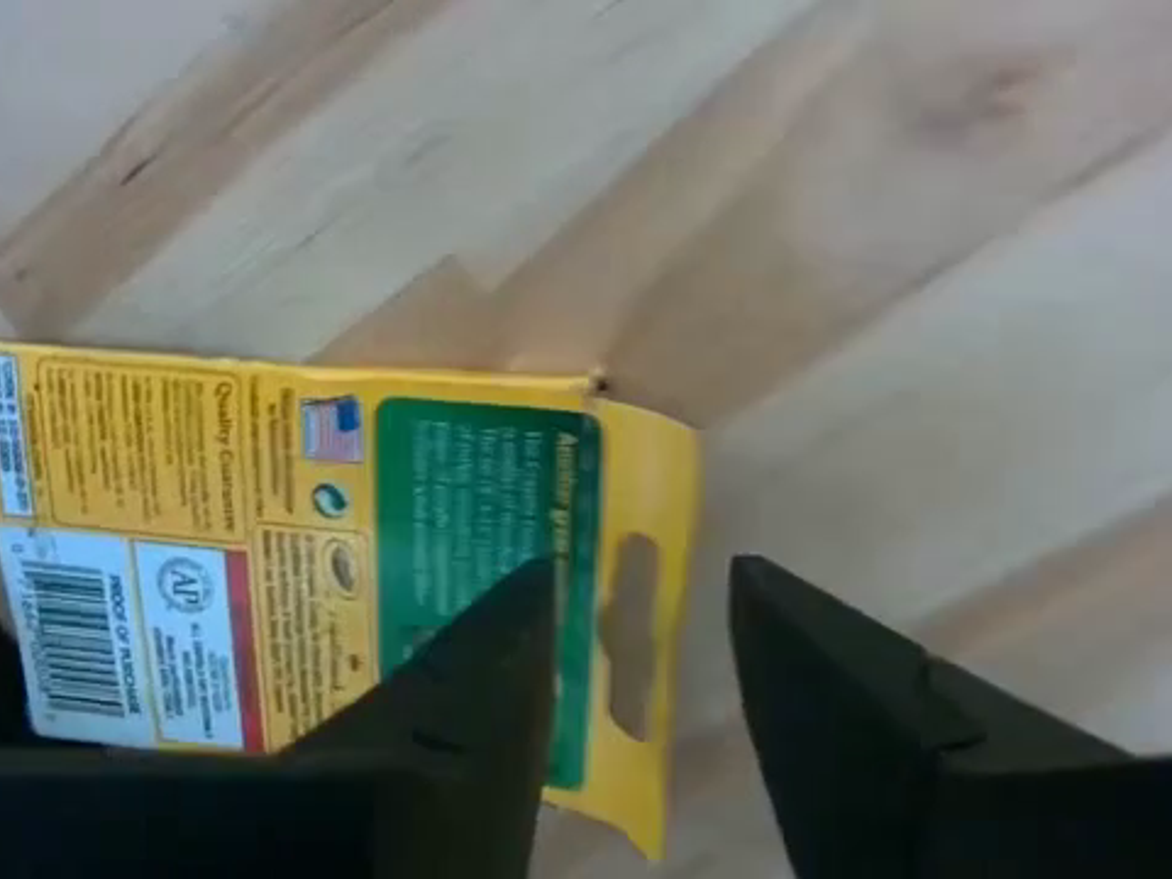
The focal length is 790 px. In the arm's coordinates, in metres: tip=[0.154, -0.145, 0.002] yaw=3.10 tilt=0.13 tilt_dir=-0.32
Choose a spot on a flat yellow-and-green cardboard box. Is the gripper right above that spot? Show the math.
Flat yellow-and-green cardboard box: at (313, 575)
Spot straight below the gripper: (652, 549)
Offset right in the picture: about -0.056 m
Offset up in the picture: about -0.008 m
Picture right, in the arm's axes = (cos(yaw), sin(yaw)) = (cos(3.10), sin(3.10)) = (-0.999, 0.042)
Picture up, in the arm's axes = (-sin(yaw), cos(yaw)) = (-0.042, -0.999)
Move = offset right * picture right + offset up * picture up = -0.056 * (-0.999, 0.042) + (-0.008) * (-0.042, -0.999) = (0.056, 0.006) m
Target = tip + move = (0.154, -0.145) + (0.056, 0.006) = (0.210, -0.139) m
Length of the move = sqrt(0.056^2 + 0.006^2) = 0.056 m
Lined up (within 0.02 m)? 0.056 >= 0.02, so no
